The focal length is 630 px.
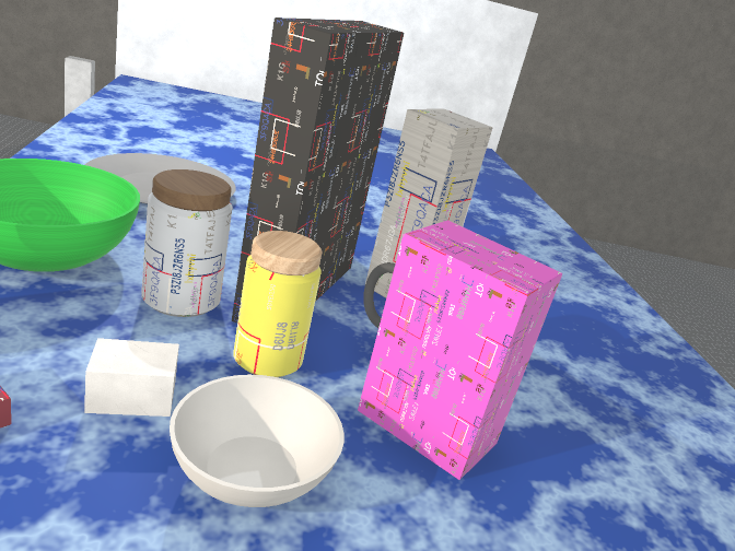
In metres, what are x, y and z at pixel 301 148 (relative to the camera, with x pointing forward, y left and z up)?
(0.524, 0.055, 0.106)

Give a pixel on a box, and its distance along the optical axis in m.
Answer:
[319, 136], 0.532 m

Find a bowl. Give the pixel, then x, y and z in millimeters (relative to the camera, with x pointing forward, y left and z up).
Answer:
(255, 440), at (469, 83, -122)

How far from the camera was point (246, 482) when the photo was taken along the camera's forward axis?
431 mm

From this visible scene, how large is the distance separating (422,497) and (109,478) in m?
0.214

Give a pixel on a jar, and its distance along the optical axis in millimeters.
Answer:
(186,242), 562 millimeters

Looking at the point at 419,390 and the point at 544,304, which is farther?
the point at 419,390

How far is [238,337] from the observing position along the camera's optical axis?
53.9 centimetres

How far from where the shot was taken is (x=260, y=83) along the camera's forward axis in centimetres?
145.1

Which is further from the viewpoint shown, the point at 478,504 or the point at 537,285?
the point at 478,504

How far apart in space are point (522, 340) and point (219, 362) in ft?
0.865

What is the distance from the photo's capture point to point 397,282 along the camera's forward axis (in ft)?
1.553

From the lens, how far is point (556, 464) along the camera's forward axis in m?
0.522

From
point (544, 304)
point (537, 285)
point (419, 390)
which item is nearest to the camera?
point (537, 285)

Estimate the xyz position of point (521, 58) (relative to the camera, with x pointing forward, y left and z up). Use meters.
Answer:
(1.485, -0.369, 0.520)

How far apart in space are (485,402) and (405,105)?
3.844ft

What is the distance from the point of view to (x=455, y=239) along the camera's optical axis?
1.544 ft

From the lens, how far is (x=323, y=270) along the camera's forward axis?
2.201 ft

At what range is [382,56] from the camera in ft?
2.017

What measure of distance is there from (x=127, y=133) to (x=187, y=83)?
0.431 metres
